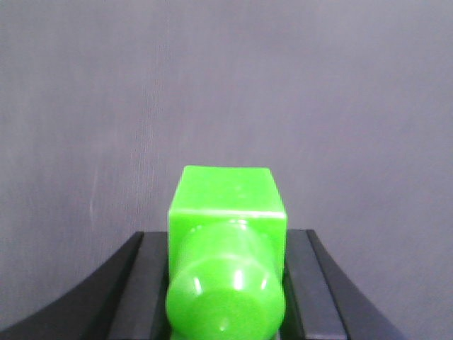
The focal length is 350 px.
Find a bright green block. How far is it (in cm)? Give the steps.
Position in the image: (227, 215)
Opposite edges: (169, 252), (284, 254)
Size in pixels = √((284 - 169)² + (254 - 252)²) = 115 px
Physical size ≈ 3.1 cm
Depth = focal length · physical size / size in pixels = 350 · 3.1 / 115 = 9.4 cm
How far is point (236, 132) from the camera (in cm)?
39.5
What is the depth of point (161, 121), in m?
0.39
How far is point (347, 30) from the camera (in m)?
0.53
